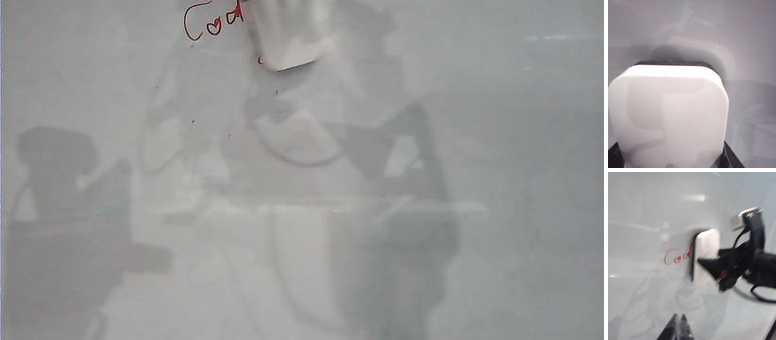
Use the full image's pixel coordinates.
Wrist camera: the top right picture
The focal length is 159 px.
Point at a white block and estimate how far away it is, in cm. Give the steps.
Location: (668, 119)
Endpoints: (610, 116), (727, 116)
Apparent size = 727 - 610 = 117 px
Real size ≈ 5.7 cm
Distance from the camera = focal length × real size / apparent size = 159 × 5.7 / 117 = 7.7 cm
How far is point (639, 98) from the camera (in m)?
0.074
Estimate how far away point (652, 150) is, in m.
0.088
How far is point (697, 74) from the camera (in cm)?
7.2
